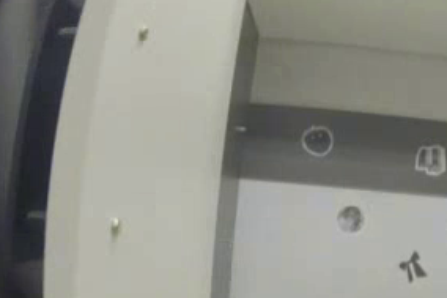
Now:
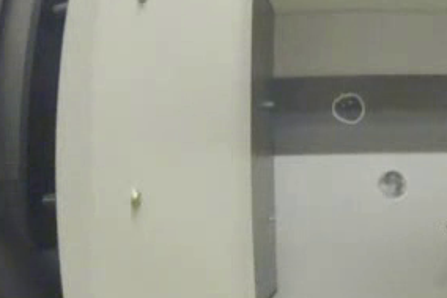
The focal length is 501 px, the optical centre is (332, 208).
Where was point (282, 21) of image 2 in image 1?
[265, 47]
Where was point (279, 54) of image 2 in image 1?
[257, 80]
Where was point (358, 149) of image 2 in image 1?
[321, 181]
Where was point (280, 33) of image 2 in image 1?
[262, 60]
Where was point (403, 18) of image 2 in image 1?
[383, 58]
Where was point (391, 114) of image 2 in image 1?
[357, 150]
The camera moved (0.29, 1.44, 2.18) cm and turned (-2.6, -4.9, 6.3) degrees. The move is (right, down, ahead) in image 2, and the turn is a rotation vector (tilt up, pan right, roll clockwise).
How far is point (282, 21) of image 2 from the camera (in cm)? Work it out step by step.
Same point in image 1: (265, 47)
Lens distortion: too large to triangulate
Depth by eye ≈ 62.7 cm
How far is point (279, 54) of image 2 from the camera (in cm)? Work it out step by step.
Same point in image 1: (257, 80)
Lens distortion: too large to triangulate
Depth by eye ≈ 63.1 cm
